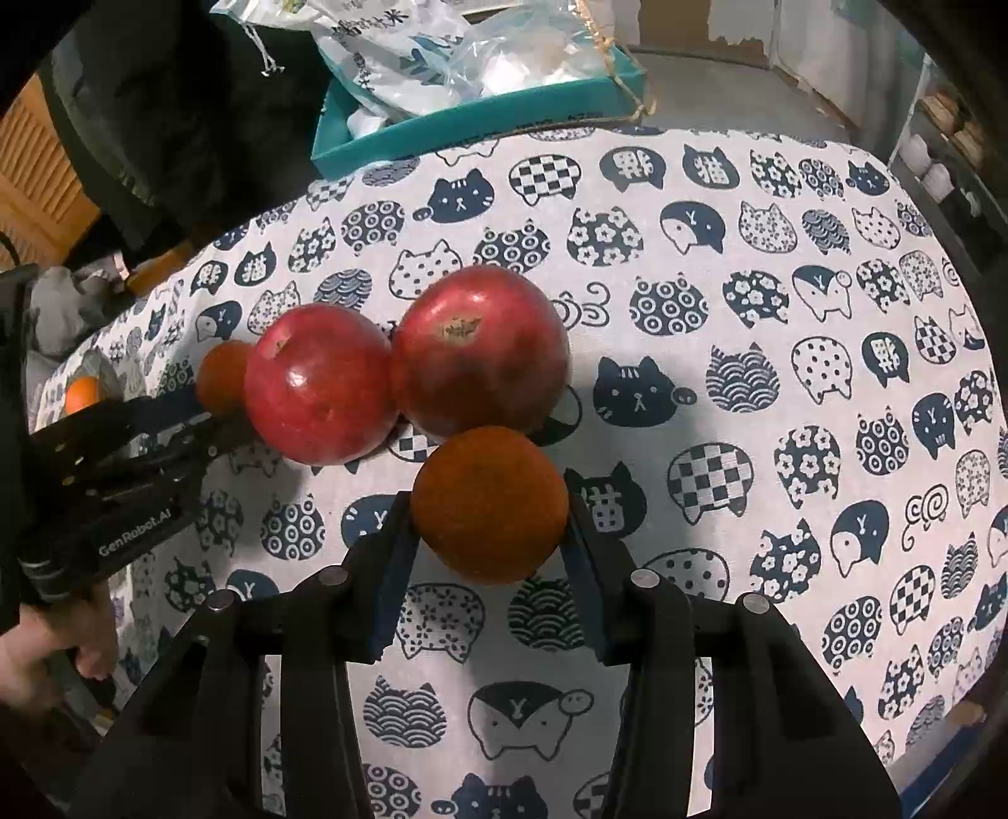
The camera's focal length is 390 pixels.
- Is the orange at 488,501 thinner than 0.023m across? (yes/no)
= No.
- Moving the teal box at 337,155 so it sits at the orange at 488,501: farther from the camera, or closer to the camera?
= closer
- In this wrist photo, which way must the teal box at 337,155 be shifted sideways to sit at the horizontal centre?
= right
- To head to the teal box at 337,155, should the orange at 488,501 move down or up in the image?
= up
